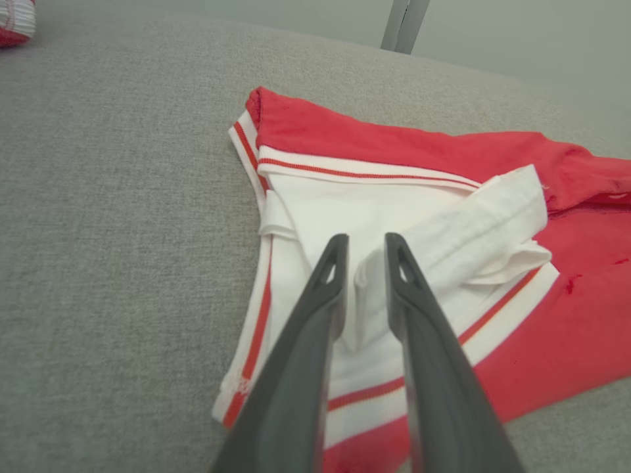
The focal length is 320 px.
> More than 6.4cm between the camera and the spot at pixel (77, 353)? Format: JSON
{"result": true}
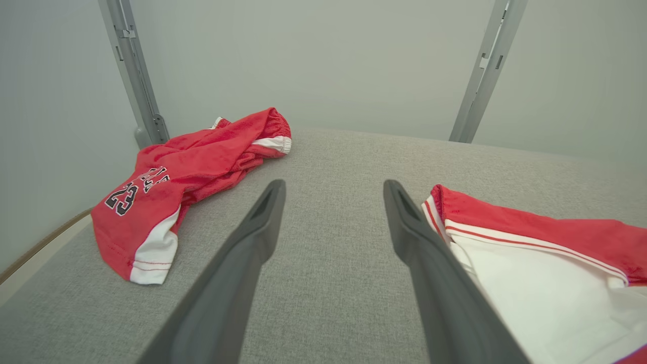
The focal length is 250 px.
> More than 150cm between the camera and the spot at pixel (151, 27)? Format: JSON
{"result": false}
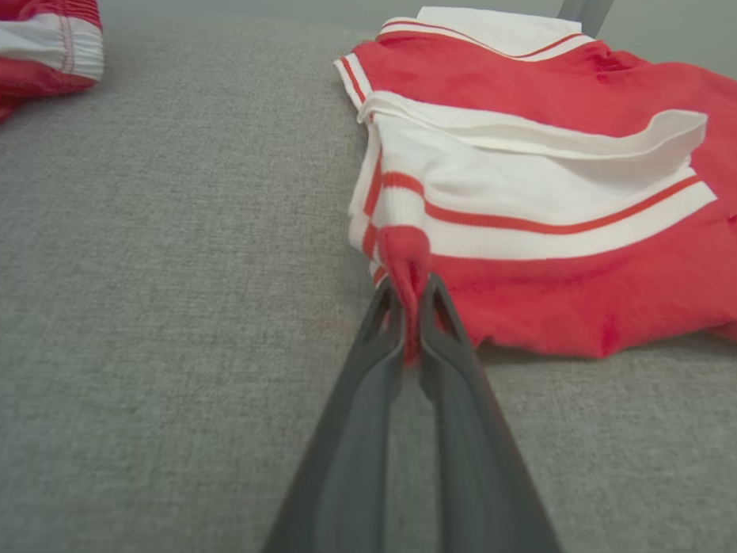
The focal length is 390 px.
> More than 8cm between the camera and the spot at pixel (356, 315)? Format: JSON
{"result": true}
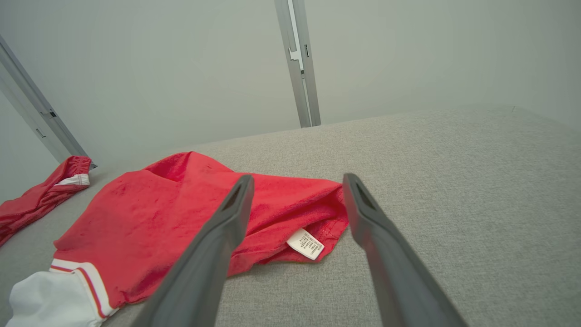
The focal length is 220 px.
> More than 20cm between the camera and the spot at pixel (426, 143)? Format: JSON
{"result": true}
